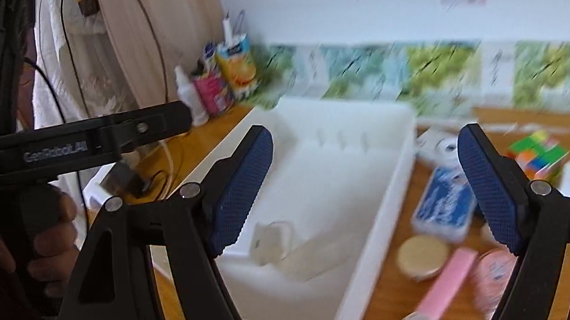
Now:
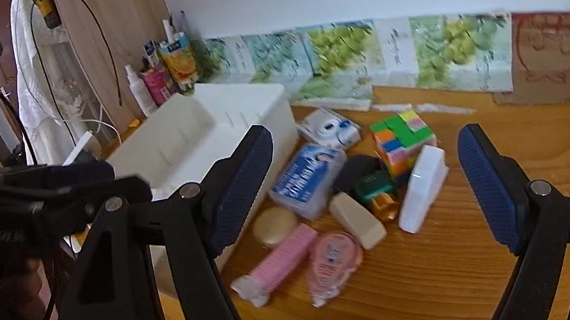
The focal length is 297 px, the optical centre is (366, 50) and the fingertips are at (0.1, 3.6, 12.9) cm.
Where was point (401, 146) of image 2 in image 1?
[546, 164]
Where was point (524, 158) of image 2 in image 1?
out of view
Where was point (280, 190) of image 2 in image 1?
[427, 217]
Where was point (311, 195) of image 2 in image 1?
[465, 218]
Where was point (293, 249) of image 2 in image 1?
[455, 275]
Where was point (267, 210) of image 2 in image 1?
[408, 240]
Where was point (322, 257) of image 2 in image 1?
[488, 276]
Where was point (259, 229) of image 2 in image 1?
[407, 261]
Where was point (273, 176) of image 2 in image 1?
[398, 202]
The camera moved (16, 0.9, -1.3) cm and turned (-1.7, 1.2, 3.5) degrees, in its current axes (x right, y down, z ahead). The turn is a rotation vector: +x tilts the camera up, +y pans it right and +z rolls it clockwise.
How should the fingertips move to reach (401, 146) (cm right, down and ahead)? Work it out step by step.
Same point in image 1: (546, 164)
Lens distortion: too large to triangulate
Estimated depth ≈ 28.4 cm
Right of the camera ≈ 3.5 cm
Down from the camera ≈ 9.6 cm
From the fingertips = (right, down, depth) − fingertips = (3.5, 9.6, 28.4) − (0.1, 3.6, 12.9) = (3.4, 6.0, 15.5) cm
If I closed now, would that point be between the fingertips? no
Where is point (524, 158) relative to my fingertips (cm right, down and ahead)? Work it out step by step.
Same point in image 1: out of view, so can't triangulate
Estimated depth ≈ 28.3 cm
Right of the camera ≈ 17.7 cm
Down from the camera ≈ 12.2 cm
From the fingertips = (right, down, depth) − fingertips = (17.7, 12.2, 28.3) − (0.1, 3.6, 12.9) = (17.6, 8.6, 15.4) cm
If I closed now, would that point be between the fingertips? no
